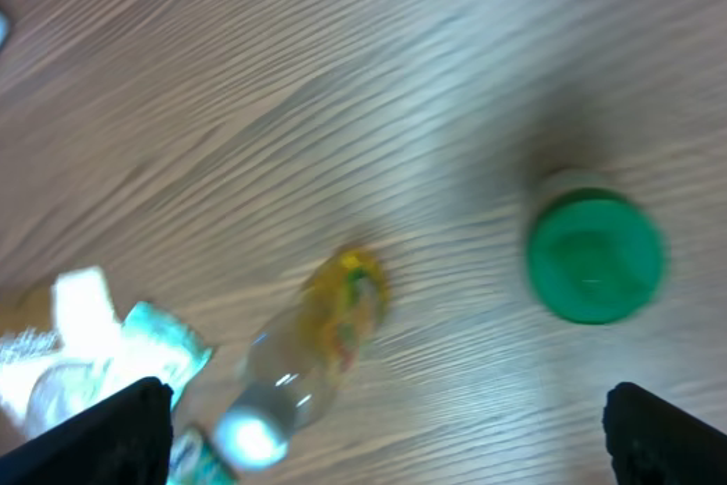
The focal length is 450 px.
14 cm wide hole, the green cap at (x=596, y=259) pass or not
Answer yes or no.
yes
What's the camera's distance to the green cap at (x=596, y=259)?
roughly 21.3 cm
